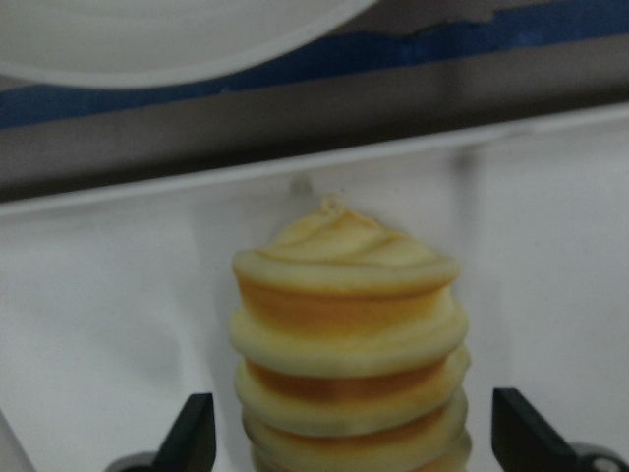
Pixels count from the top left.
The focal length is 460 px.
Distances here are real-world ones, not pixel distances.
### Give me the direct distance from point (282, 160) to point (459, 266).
Roughly 5.9 cm in a straight line.

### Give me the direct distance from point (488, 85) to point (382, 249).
Roughly 5.5 cm in a straight line.

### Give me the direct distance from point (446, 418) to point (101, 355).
Roughly 11.5 cm in a straight line.

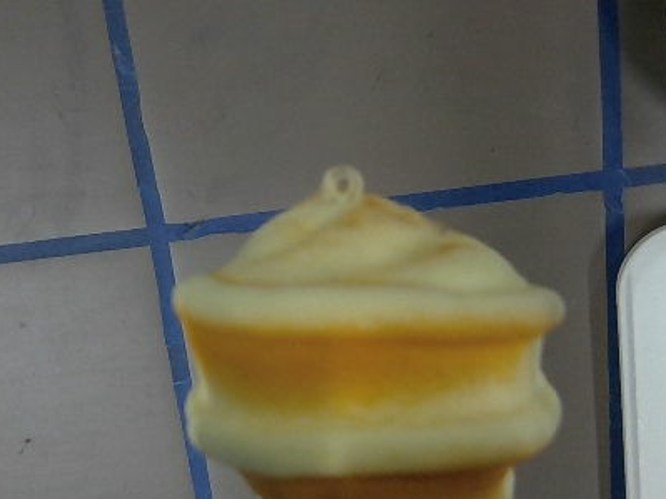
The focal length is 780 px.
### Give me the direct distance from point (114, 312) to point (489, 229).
Roughly 20.5 cm in a straight line.

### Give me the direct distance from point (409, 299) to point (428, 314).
Roughly 0.4 cm in a straight line.

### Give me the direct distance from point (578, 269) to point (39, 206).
Roughly 28.5 cm in a straight line.

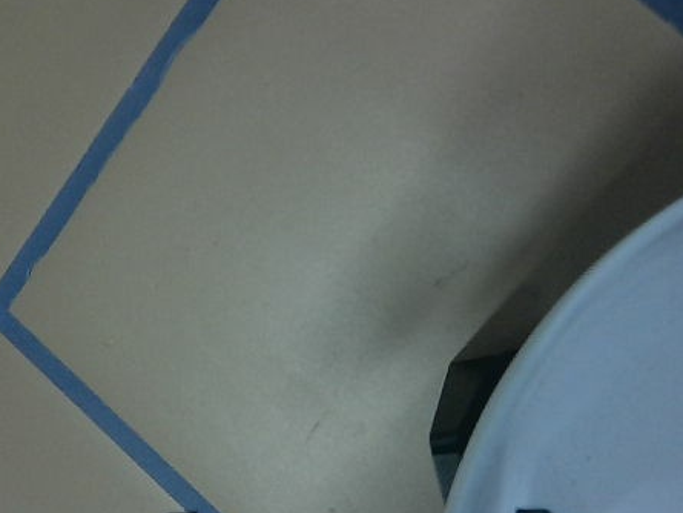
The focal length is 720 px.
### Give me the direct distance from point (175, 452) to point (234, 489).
Roughly 2.8 cm in a straight line.

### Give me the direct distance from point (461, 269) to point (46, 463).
Roughly 19.0 cm in a straight line.

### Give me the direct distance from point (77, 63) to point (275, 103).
Roughly 7.9 cm in a straight line.

